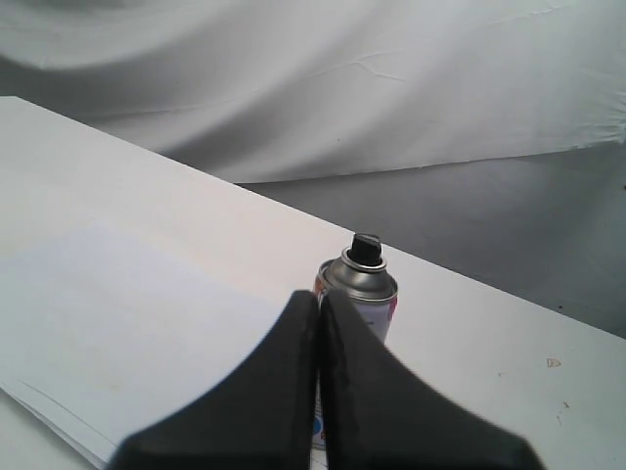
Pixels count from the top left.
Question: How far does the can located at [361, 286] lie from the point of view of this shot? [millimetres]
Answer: 334 millimetres or so.

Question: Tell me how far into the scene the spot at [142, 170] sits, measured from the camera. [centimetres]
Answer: Its depth is about 82.2 centimetres.

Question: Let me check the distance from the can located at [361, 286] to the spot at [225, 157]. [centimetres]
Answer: Approximately 84.4 centimetres.

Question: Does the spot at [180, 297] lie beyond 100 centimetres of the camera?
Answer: no

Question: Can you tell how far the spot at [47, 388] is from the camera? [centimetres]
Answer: 36.9 centimetres or so.

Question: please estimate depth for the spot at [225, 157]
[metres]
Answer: It's 1.123 metres away.

